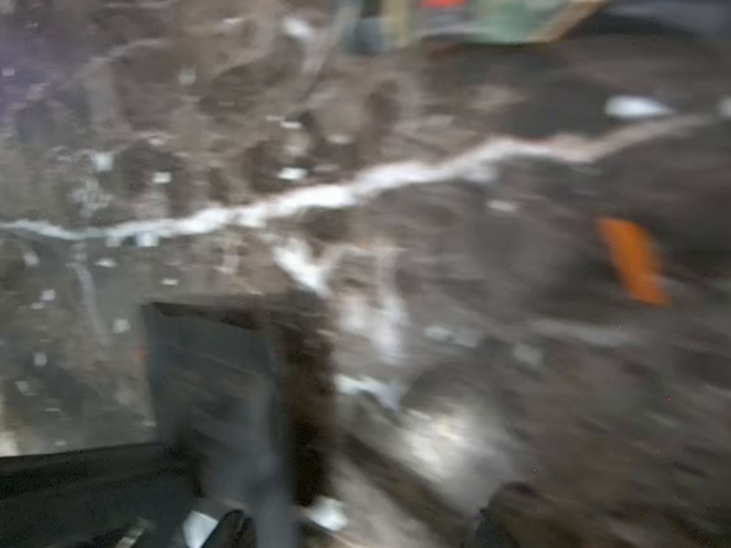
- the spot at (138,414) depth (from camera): 0.16 m.
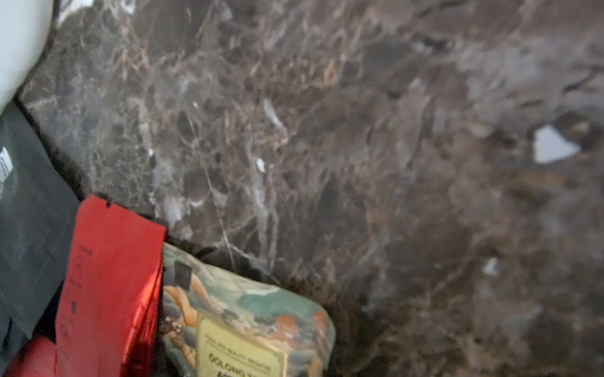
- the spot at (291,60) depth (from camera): 0.09 m.
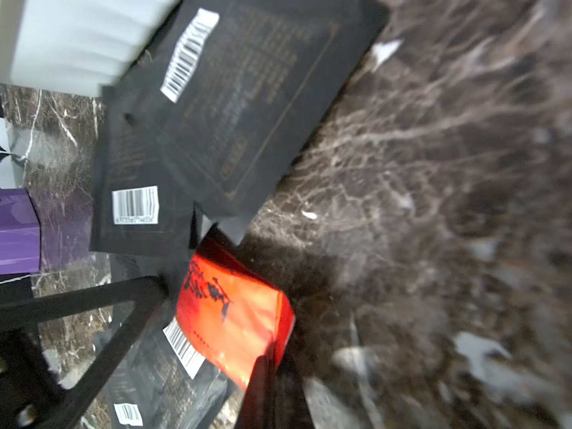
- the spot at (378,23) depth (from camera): 0.07 m.
